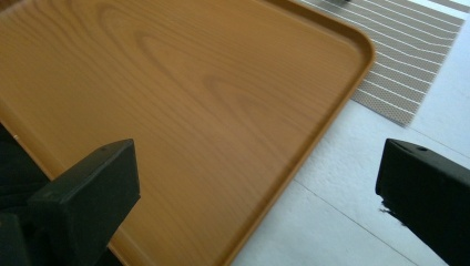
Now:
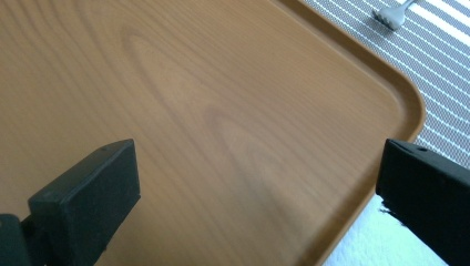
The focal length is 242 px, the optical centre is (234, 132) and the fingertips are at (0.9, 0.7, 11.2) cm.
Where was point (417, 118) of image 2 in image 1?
[369, 58]
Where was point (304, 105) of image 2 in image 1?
[280, 64]
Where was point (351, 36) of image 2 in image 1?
[311, 8]
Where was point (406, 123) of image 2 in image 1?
[363, 64]
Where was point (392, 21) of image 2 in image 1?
out of view
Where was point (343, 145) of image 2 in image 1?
[313, 87]
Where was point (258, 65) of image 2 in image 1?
[241, 42]
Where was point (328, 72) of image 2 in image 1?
[297, 38]
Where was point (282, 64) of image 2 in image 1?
[260, 38]
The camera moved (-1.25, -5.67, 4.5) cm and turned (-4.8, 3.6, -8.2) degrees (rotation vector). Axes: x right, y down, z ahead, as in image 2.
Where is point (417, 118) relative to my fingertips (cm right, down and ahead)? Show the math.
Match in image 1: (369, 58)
Lens distortion: small
Without the rotation = (369, 58) rotated by (4.8, -3.6, 8.2) degrees = (363, 57)
Shift in y = 57 − 118 = -61 px
Pixels from centre = 57 − 132 = -75 px
Depth = (focal length × move down − pixels from centre × move ahead) ÷ shift = (242 × (-5.67) − (-75) × 4.5) ÷ (-61) = (-1372.14 − (-337.5)) ÷ (-61) = -1034.64 ÷ (-61) = 17.0 cm
Right of the camera = (x − centre x) × depth ÷ focal length = (417 − 234) × 17.0 ÷ 242 = 12.9 cm
Down from the camera = (y − centre y) × depth ÷ focal length = (118 − 132) × 17.0 ÷ 242 = -1.0 cm
Offset = (right, down, depth) − fingertips = (12.9, -1.0, 17.0) − (0.9, 0.7, 11.2) = (12.0, -1.7, 5.8) cm
Is that point where the fingertips would close? no
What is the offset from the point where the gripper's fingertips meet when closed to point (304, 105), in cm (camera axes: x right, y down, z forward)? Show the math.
Match in image 1: (280, 64)
Lens distortion: small
Without the rotation = (280, 64) rotated by (4.8, -3.6, 8.2) degrees = (276, 49)
Shift in y = 49 − 105 = -56 px
Pixels from centre = 49 − 132 = -83 px
Depth = (focal length × move down − pixels from centre × move ahead) ÷ shift = (242 × (-5.67) − (-83) × 4.5) ÷ (-56) = (-1372.14 − (-373.5)) ÷ (-56) = -998.64 ÷ (-56) = 17.8 cm
Right of the camera = (x − centre x) × depth ÷ focal length = (304 − 234) × 17.8 ÷ 242 = 5.1 cm
Down from the camera = (y − centre y) × depth ÷ focal length = (105 − 132) × 17.8 ÷ 242 = -2.0 cm
Offset = (right, down, depth) − fingertips = (5.1, -2.0, 17.8) − (0.9, 0.7, 11.2) = (4.2, -2.7, 6.6) cm
Is that point where the fingertips would close? no
